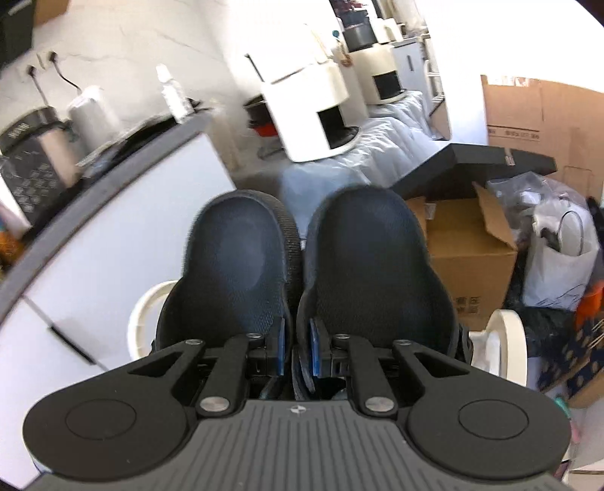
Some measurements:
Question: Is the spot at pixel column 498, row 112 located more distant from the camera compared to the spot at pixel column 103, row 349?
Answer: Yep

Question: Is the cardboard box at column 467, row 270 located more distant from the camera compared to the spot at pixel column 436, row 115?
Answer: Nope

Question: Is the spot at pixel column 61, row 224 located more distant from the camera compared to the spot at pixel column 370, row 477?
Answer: Yep

